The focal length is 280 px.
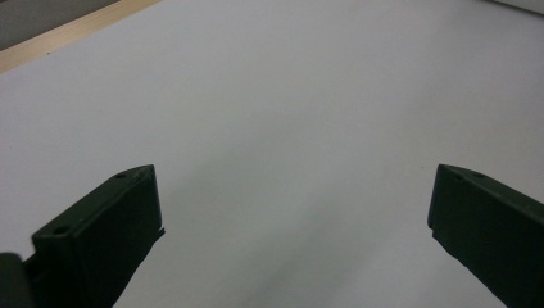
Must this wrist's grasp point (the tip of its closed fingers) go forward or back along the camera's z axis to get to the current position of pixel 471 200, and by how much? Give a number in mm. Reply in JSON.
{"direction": "back", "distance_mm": 38}

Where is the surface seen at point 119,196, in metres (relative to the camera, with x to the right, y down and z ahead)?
(-0.039, 0.011, 0.070)

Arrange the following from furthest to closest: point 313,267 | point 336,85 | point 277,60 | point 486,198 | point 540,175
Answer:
point 277,60, point 336,85, point 540,175, point 313,267, point 486,198

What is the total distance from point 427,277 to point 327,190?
0.249 ft

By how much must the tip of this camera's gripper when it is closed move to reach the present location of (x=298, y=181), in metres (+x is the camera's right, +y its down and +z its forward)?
(0.009, 0.012, 0.083)

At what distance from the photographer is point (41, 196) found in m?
0.20

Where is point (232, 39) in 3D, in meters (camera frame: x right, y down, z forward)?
(-0.042, -0.124, 0.299)

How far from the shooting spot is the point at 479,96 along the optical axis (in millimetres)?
230

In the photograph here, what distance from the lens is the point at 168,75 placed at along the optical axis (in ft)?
0.89

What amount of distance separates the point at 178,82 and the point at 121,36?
0.387ft

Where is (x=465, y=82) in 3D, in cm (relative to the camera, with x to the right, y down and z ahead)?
(16.8, -6.2, 24.0)

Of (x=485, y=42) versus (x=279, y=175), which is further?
(x=485, y=42)

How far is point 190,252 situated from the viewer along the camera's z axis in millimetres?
173

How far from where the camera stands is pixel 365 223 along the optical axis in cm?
17.7

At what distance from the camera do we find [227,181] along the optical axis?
200 mm

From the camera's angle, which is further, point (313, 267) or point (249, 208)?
point (249, 208)

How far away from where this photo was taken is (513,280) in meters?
0.07

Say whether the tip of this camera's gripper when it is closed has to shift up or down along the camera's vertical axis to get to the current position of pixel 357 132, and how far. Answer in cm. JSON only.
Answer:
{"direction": "up", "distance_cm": 2.4}

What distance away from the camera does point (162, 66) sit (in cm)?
28.0

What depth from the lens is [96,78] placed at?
27.4cm

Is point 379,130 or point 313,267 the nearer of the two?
point 313,267

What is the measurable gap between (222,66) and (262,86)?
0.168ft

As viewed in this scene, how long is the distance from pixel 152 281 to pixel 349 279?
0.380ft

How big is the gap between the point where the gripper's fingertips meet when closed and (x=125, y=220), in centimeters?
6.4

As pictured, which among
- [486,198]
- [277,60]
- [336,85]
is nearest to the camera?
[486,198]

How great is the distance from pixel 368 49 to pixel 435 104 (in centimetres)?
8.7

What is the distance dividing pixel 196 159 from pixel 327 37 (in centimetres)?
18.7
